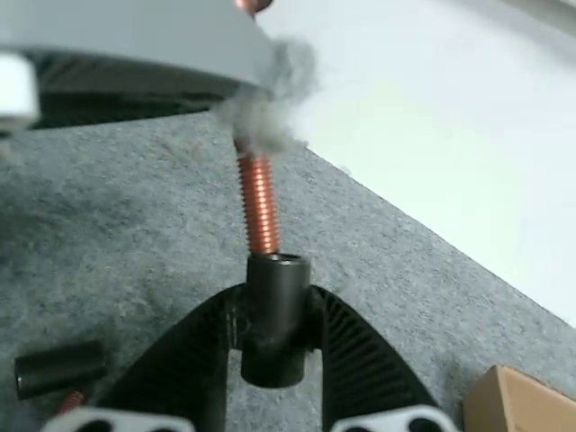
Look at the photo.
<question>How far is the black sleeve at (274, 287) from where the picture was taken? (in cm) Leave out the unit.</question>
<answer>10.9</answer>
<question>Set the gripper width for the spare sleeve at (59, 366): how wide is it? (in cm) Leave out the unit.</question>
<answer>2.0</answer>
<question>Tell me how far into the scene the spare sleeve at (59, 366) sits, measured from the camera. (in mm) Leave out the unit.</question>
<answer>177</answer>
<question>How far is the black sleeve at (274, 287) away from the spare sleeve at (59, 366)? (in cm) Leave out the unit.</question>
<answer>12.8</answer>
